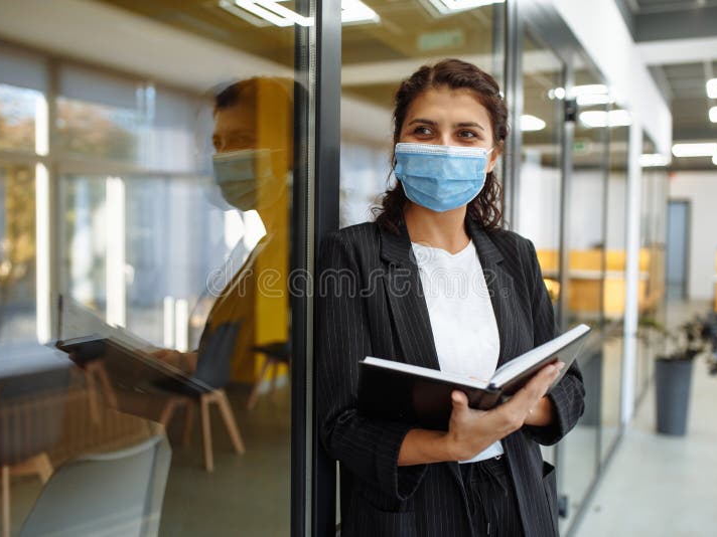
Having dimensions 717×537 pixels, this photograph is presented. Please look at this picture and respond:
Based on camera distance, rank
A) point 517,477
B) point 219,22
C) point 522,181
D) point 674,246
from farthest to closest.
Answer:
point 674,246
point 219,22
point 522,181
point 517,477

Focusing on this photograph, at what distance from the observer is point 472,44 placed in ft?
8.62

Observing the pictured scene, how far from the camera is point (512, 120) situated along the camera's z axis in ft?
8.01

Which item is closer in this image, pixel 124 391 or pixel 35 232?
pixel 124 391

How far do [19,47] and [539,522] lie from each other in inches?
277

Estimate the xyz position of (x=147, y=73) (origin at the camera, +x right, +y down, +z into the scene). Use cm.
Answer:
(-239, -221, 762)

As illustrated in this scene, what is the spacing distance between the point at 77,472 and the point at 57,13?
627cm

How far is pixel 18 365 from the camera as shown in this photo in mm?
5566

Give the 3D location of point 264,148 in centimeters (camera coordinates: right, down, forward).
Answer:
(-19, -25, 137)

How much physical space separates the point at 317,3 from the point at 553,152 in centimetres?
215

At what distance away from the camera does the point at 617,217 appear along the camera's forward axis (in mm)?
5398

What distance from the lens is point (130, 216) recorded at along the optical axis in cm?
791

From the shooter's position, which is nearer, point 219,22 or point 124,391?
point 124,391

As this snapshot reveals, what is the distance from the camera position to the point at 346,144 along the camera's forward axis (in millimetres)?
1660

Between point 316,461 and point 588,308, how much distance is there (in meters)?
3.23

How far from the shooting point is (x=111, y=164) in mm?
7941

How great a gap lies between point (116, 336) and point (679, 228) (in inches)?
752

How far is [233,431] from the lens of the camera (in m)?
1.89

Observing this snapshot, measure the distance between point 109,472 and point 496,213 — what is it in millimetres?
976

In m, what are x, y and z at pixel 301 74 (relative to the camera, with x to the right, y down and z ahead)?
(-0.11, -0.39, 1.35)

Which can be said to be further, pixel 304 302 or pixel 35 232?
pixel 35 232

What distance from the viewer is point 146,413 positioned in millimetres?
1452

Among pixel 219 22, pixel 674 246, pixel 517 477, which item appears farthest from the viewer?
pixel 674 246
